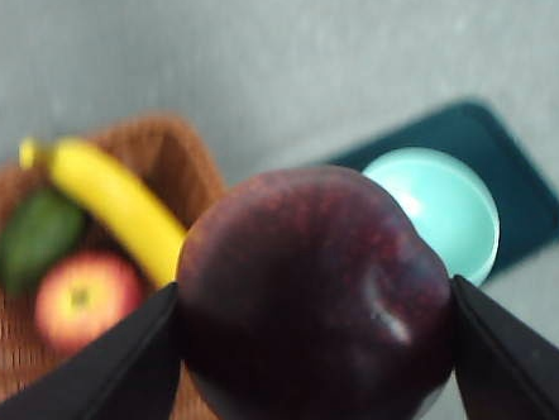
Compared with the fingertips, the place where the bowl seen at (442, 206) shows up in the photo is higher.
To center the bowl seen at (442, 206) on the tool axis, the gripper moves 105 millimetres to the right and 143 millimetres down.
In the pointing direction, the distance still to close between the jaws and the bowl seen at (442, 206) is 345 millimetres.
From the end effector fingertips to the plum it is 29 millimetres.
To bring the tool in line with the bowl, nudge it right.
